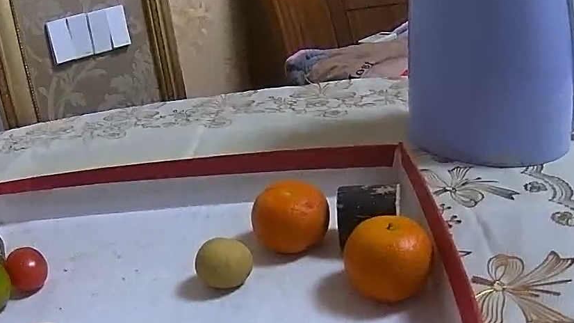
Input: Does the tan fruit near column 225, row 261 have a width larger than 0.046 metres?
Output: no
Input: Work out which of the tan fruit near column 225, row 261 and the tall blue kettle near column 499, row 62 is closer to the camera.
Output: The tan fruit is closest.
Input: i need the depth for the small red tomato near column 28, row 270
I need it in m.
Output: Approximately 0.286 metres.
